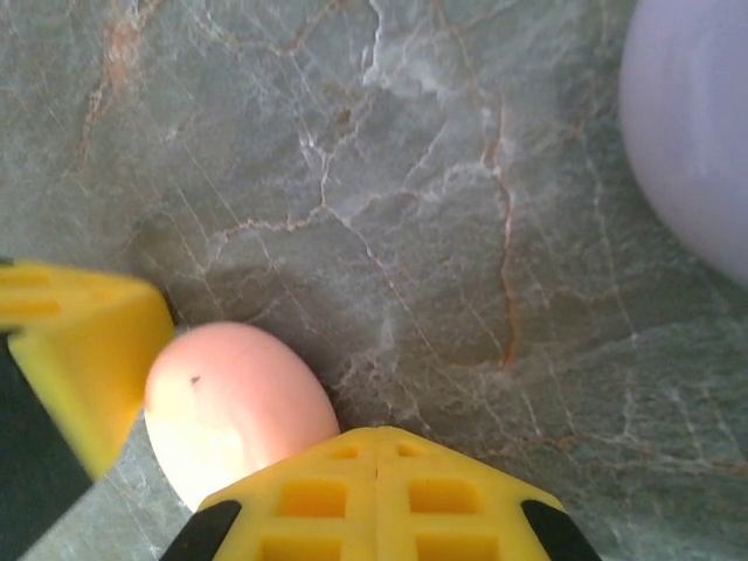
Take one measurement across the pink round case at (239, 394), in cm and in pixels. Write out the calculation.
Physical size ≈ 3.6 cm
Edges: (151, 441), (302, 361)
Apparent size = √((302 − 151)² + (441 − 361)²) = 171 px
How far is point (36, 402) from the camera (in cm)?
8.0
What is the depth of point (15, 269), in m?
0.109
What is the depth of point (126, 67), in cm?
9.8
